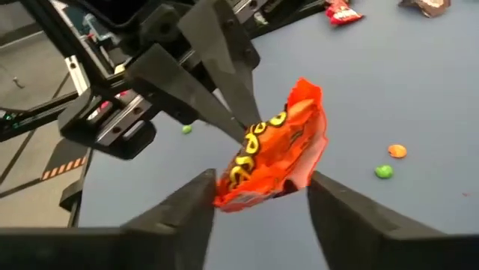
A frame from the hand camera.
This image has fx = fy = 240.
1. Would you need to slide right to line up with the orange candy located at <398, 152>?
yes
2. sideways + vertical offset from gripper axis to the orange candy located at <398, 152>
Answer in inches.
It's 6.0 in to the right and 1.9 in down in the gripper's frame.
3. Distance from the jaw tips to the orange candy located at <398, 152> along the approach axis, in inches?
Around 5.2 in to go.
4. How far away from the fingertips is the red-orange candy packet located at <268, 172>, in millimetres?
The gap is 17 mm.
